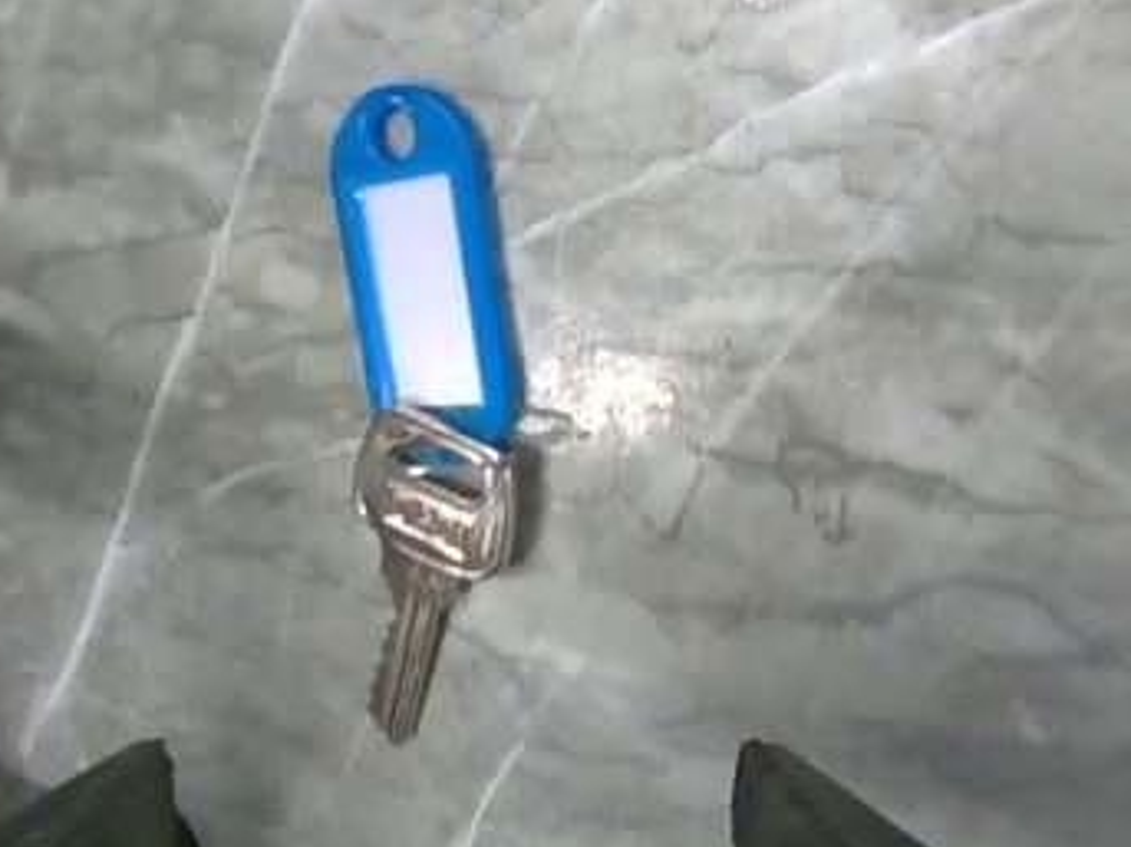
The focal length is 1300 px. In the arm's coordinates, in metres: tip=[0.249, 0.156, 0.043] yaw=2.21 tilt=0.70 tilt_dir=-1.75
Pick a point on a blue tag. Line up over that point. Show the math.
Blue tag: pixel (410, 156)
Where the gripper would land: (589, 661)
Gap right in the picture ~ -0.025 m
Gap up in the picture ~ 0.065 m
Picture right, in the arm's axes = (cos(yaw), sin(yaw)) = (cos(2.21), sin(2.21)) = (-0.597, 0.803)
Picture up, in the arm's axes = (-sin(yaw), cos(yaw)) = (-0.803, -0.597)
Move = gap right * picture right + gap up * picture up = -0.025 * (-0.597, 0.803) + 0.065 * (-0.803, -0.597) = (-0.037, -0.059) m
Goal = tip + move = (0.249, 0.156) + (-0.037, -0.059) = (0.212, 0.097) m
Length of the move = sqrt((-0.037)**2 + (-0.059)**2) = 0.070 m
Lined up before moving (within 0.02 m)? 0.070 >= 0.02, so no
